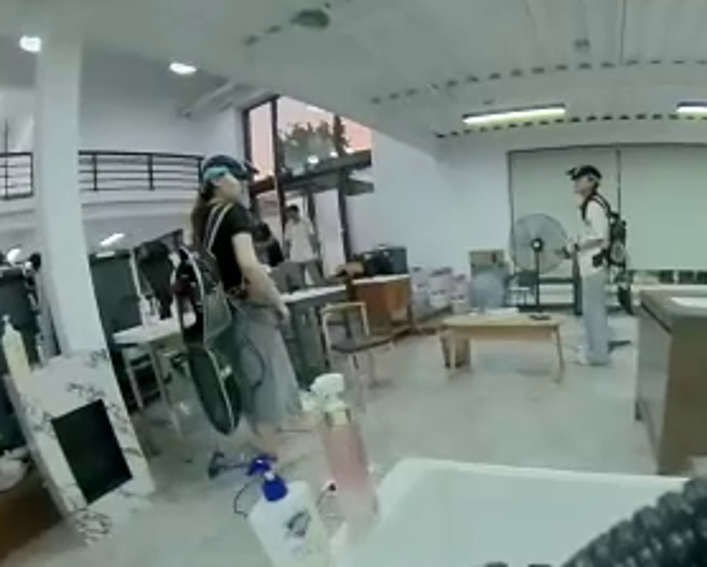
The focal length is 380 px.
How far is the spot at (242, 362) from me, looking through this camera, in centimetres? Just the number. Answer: 190.4
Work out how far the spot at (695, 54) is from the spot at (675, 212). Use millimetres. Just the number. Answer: 2667
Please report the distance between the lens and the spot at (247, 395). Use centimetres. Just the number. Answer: 193.5
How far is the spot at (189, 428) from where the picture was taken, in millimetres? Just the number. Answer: 2853
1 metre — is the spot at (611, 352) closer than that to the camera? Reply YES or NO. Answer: NO
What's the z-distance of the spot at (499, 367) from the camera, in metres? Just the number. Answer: 3.036
